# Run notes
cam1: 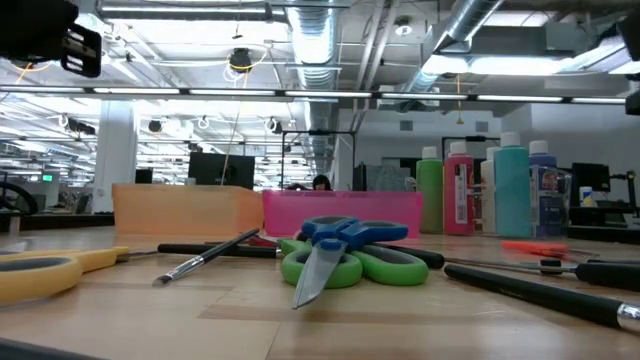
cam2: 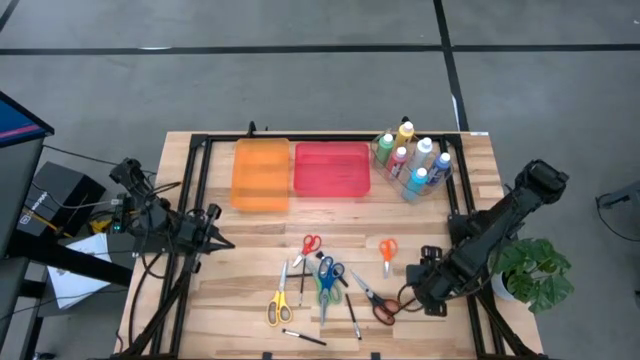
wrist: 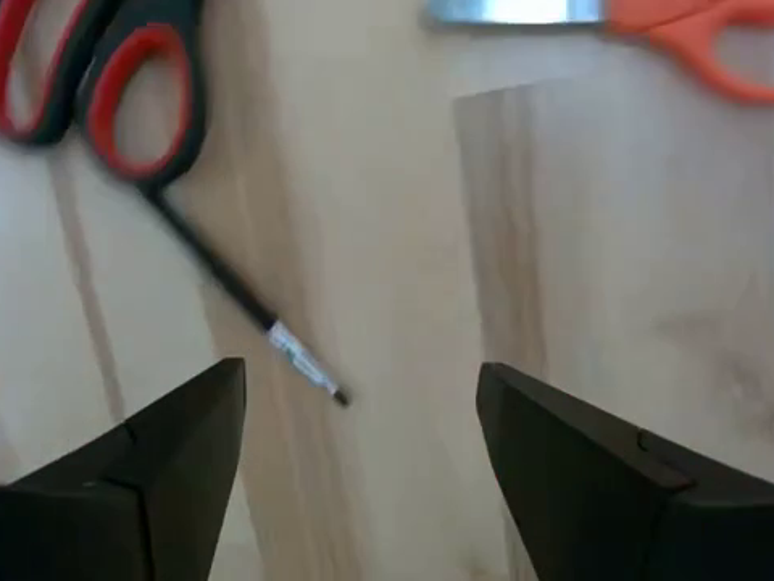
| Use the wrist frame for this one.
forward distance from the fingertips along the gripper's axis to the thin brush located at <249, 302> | 6.4 centimetres |
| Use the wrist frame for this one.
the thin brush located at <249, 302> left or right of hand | left |
